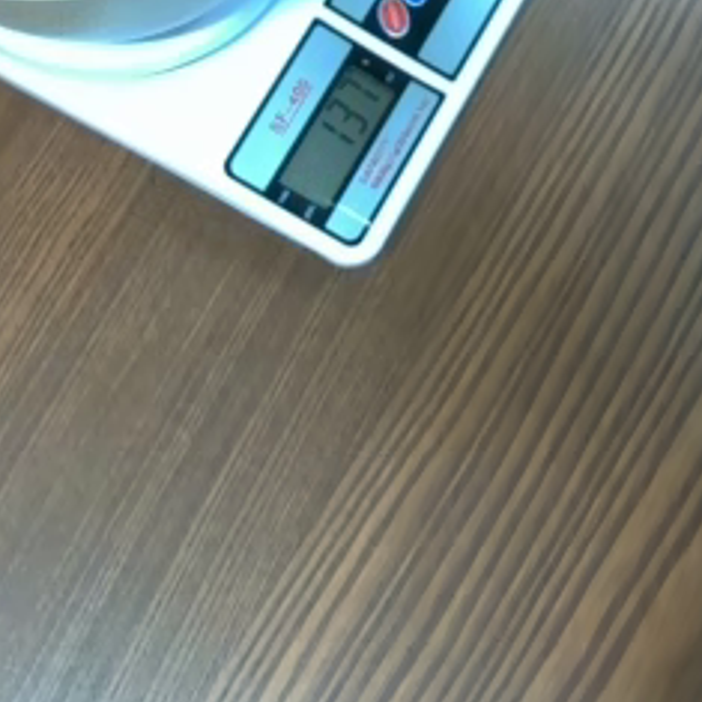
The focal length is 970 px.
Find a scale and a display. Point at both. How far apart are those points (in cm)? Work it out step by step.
Scale: at (291, 100), depth ≈ 34.3 cm
Display: at (356, 100), depth ≈ 34.7 cm
Offset in the image plane ≈ 2.3 cm
Depth offset = 34.7 - 34.3 = 0.4 cm
Straight-line distance = sqrt(offset in the image plane^2 + depth offset^2) = sqrt(2.3^2 + 0.4^2) = 2.3 cm
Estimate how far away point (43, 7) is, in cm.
26.7
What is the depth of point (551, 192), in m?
0.365
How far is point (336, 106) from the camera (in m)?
0.346
